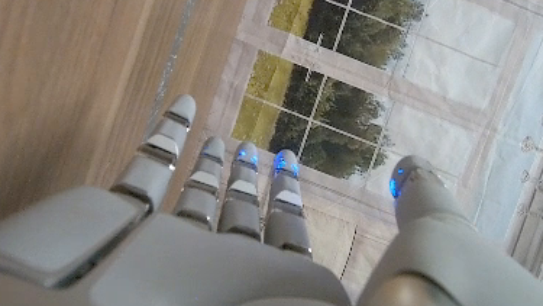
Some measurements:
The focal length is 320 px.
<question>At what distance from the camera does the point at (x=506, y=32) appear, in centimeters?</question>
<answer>approx. 57 centimeters</answer>
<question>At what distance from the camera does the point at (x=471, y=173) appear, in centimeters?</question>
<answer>approx. 58 centimeters</answer>
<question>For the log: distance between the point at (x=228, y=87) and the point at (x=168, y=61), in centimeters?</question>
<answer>approx. 27 centimeters</answer>
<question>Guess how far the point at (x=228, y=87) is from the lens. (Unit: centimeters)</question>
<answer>approx. 57 centimeters</answer>
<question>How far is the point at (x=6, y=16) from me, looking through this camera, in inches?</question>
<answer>approx. 5 inches</answer>
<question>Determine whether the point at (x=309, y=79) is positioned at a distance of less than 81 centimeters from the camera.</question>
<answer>yes</answer>
